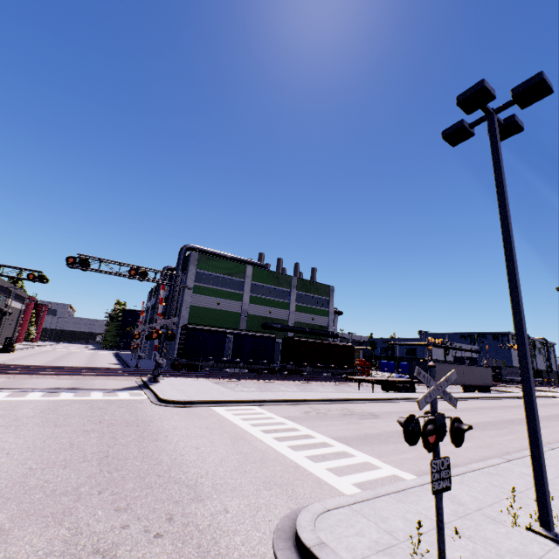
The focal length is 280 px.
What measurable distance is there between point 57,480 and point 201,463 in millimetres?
3315

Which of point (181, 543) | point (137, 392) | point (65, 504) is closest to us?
point (181, 543)

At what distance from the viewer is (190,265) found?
36281 millimetres

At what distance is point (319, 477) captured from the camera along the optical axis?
25.2ft

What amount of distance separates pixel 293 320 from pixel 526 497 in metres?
36.6

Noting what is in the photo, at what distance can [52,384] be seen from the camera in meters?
18.3

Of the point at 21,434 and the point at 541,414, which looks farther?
the point at 541,414

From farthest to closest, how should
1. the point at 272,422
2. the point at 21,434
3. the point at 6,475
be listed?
1. the point at 272,422
2. the point at 21,434
3. the point at 6,475

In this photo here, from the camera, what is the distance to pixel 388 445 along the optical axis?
36.4 ft

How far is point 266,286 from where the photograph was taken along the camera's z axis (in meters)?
42.0

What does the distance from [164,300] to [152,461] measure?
4384 centimetres

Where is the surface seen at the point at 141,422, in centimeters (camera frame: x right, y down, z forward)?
(-566, 587, 1149)

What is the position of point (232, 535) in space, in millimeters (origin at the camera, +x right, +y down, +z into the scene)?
(-833, 4568, 4980)

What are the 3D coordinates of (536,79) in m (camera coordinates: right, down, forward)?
(6.26, -4.86, 6.80)

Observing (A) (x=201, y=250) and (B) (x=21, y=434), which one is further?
(A) (x=201, y=250)

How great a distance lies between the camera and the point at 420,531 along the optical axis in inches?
202

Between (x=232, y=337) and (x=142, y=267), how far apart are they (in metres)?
17.6

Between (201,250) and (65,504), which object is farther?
(201,250)

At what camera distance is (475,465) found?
29.0 feet

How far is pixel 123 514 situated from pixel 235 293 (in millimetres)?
33990

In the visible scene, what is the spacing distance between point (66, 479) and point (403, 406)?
2154 centimetres

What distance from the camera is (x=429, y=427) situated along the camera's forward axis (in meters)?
3.74

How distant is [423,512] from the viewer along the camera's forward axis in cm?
580
